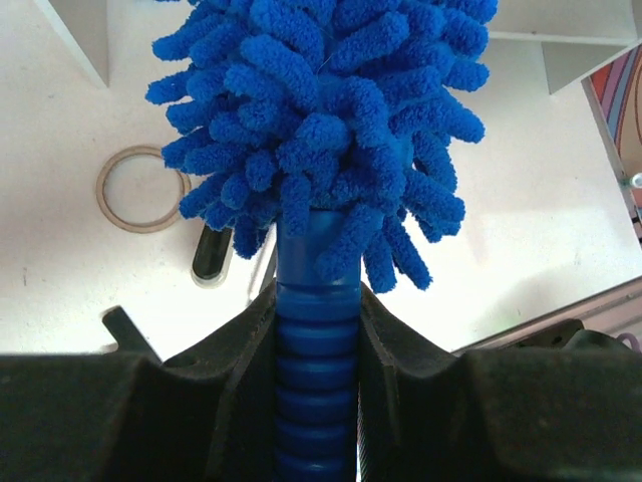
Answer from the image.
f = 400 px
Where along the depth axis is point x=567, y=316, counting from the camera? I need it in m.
That's 0.498 m.
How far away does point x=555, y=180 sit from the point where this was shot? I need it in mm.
520 mm from the camera.
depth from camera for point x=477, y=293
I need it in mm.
About 477 mm from the camera.
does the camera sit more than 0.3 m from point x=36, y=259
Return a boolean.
true
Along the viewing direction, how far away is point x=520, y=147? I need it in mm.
It's 515 mm away.
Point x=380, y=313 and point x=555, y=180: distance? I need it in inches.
It's about 20.4 in.
